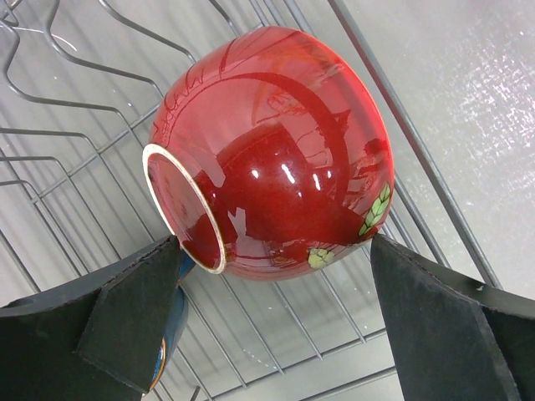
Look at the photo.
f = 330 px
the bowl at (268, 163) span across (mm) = 97
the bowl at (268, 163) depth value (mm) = 105
